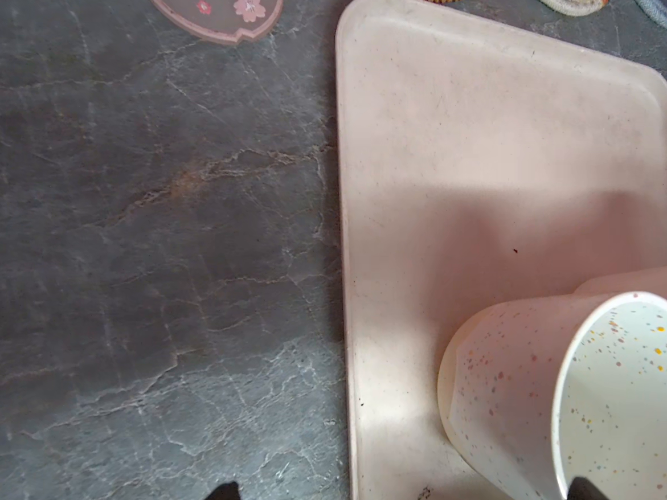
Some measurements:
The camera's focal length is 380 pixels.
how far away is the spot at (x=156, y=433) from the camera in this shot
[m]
0.176
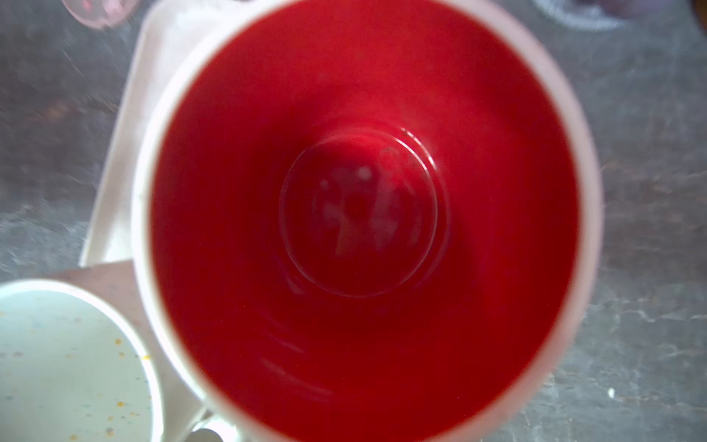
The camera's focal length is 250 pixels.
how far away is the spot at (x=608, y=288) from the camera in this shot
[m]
0.171
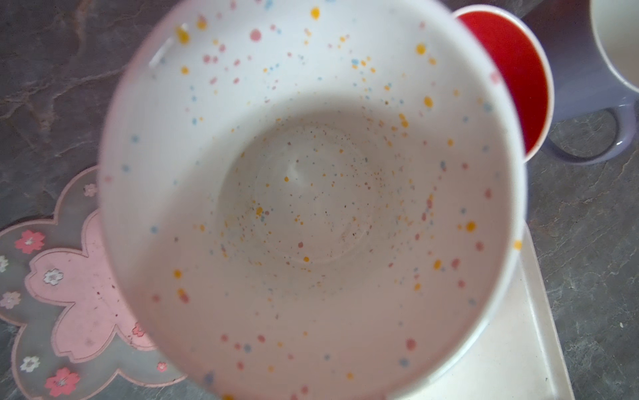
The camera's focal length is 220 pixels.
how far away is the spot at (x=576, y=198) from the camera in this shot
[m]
0.244
